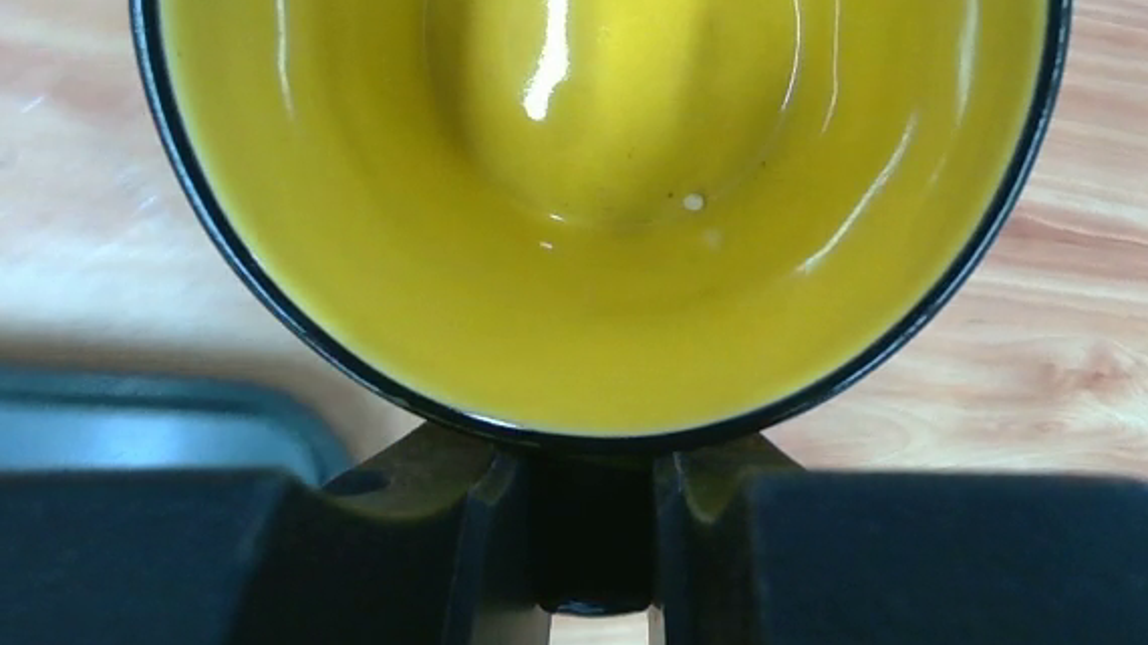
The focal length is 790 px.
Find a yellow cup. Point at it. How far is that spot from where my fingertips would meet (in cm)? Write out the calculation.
Where the fingertips would meet: at (604, 340), depth ≈ 14.9 cm
Yellow cup: at (601, 91), depth ≈ 13.7 cm
Forward = object depth - fingertip depth = 13.7 - 14.9 = -1.2 cm
Right of the fingertips ≈ 0.0 cm
Down from the fingertips ≈ -4.5 cm
Total distance = √(forward² + right² + down²) = √((-1.2)² + 0.0² + (-4.5)²) = 4.7 cm
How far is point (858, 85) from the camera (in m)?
0.11
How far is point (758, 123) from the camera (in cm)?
13.5
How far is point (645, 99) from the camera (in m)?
0.14
